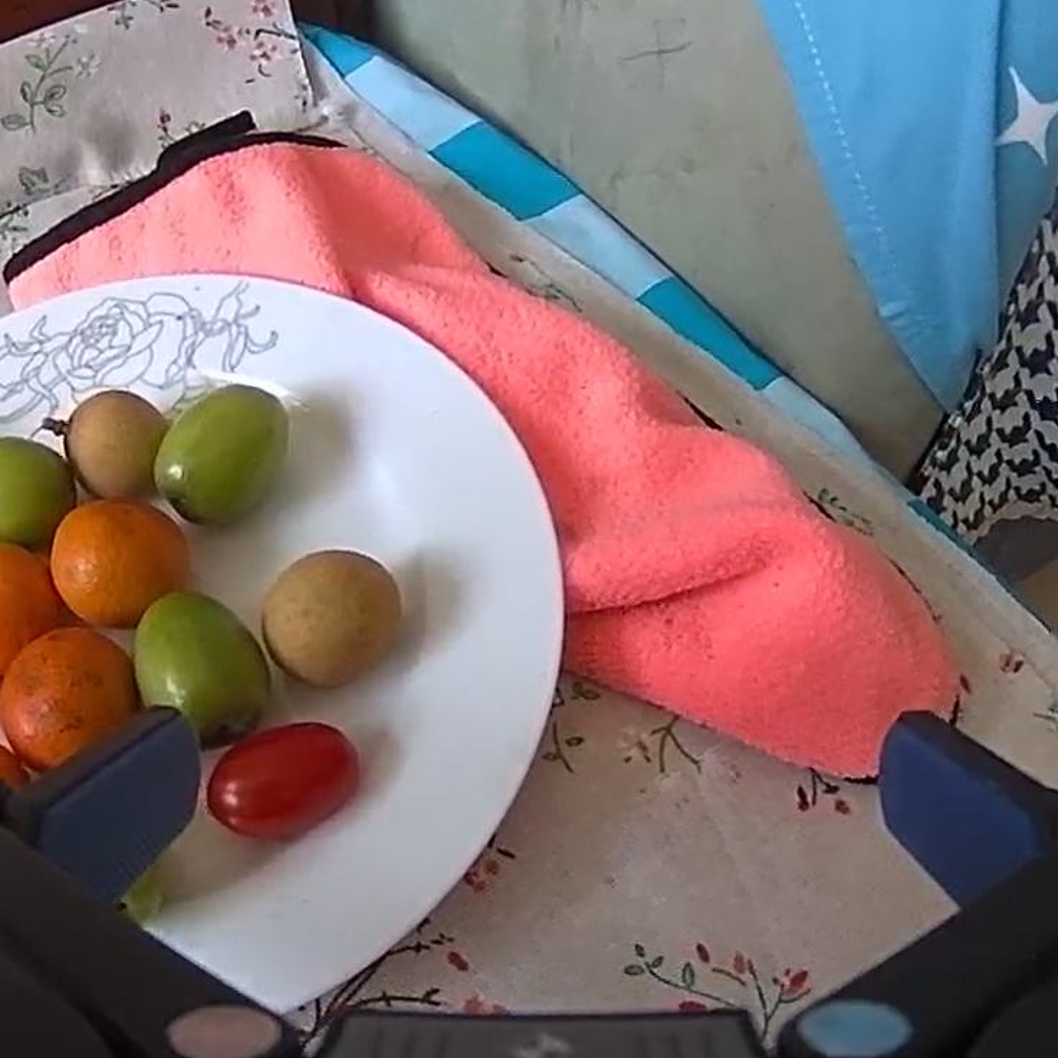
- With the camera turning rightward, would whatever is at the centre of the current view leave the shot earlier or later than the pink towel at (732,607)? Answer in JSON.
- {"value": "earlier"}
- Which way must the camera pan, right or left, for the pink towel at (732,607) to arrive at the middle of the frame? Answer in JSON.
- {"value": "right"}
